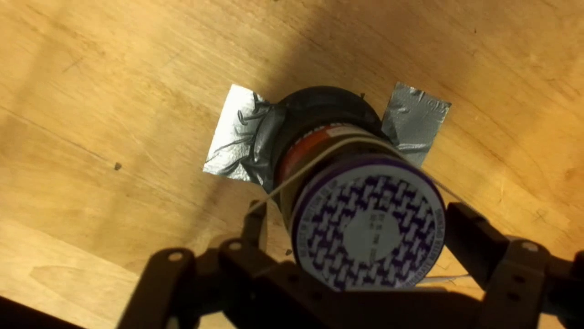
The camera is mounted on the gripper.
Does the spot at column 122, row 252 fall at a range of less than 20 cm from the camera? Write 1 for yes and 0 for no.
0
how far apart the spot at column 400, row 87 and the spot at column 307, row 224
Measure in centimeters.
It comes to 16.7 cm.
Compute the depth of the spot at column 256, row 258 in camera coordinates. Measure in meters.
0.108 m or so.
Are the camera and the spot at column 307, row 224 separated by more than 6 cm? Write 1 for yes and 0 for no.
1
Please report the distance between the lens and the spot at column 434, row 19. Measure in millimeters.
Maybe 247 mm.
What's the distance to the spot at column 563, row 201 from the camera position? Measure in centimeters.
Maybe 30.1 cm.
